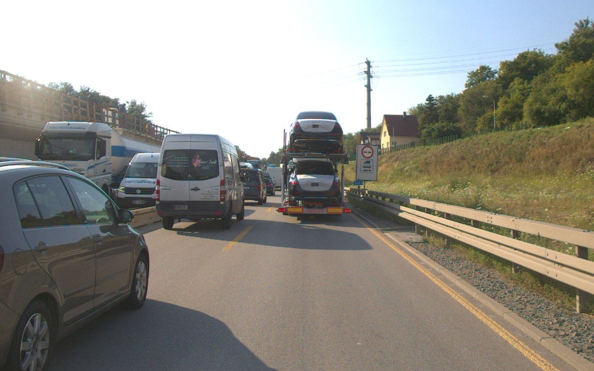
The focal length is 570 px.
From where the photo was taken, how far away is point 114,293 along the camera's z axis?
5.62m

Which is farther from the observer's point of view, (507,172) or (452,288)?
(507,172)

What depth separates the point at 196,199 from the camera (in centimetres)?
1516

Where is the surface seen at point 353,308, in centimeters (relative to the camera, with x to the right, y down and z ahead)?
(66, 138, 668)

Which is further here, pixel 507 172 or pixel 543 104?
pixel 543 104

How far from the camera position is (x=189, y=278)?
8601 millimetres

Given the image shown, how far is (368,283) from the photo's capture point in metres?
8.22

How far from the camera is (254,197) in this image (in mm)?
31692

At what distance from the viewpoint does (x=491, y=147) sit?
54975 mm

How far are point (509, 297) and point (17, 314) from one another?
18.7 ft

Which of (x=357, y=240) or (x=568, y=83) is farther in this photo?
(x=568, y=83)

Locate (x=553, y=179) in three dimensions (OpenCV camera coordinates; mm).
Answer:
(15889, -336, 34508)

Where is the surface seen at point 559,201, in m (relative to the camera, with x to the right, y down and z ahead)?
(12.49, 0.72, 26.56)

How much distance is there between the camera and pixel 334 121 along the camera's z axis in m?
19.0

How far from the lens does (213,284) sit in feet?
27.0

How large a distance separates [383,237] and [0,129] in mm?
23837

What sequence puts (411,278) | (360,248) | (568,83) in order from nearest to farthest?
(411,278) < (360,248) < (568,83)

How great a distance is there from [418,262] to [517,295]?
301cm

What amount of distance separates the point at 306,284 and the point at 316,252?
3420 millimetres

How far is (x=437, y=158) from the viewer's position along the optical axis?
68.8 m

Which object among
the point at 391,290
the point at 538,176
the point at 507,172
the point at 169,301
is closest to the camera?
the point at 169,301

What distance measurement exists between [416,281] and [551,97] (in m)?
71.2

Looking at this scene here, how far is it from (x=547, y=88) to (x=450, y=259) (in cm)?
7190
